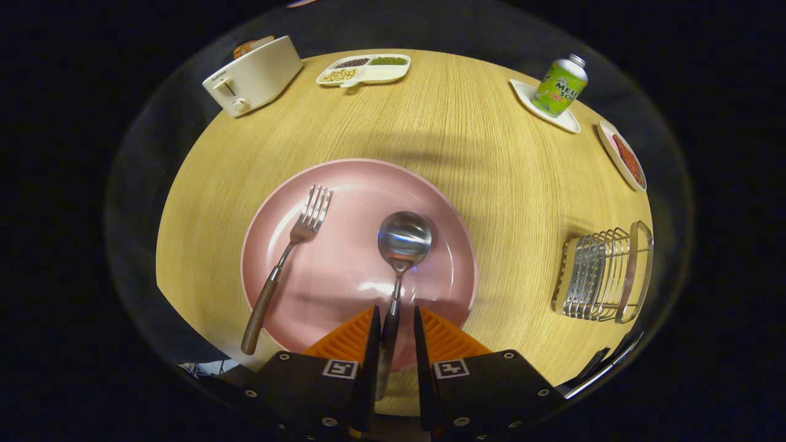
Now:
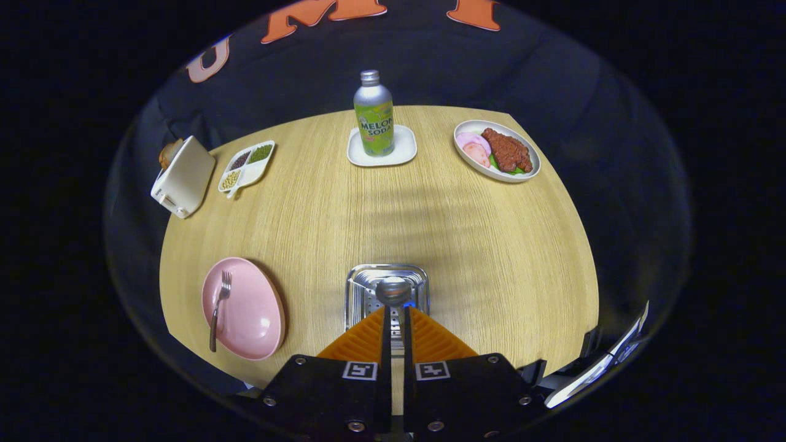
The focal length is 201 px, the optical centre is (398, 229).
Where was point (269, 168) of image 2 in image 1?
[408, 74]
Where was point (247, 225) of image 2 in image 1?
[375, 126]
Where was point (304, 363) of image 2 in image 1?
on the gripper
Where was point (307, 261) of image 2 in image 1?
[497, 199]
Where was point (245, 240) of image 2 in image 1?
[370, 144]
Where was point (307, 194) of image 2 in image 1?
[483, 117]
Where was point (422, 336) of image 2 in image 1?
on the gripper
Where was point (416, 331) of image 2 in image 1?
on the gripper
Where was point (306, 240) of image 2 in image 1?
[494, 170]
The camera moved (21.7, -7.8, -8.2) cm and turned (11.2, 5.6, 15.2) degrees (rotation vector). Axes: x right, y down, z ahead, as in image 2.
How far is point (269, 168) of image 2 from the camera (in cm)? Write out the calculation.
In image 1: (408, 74)
Lens distortion: too large to triangulate
Depth ≈ 38.4 cm
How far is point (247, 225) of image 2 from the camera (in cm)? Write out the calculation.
In image 1: (375, 126)
Lens distortion: too large to triangulate
Depth ≈ 31.7 cm
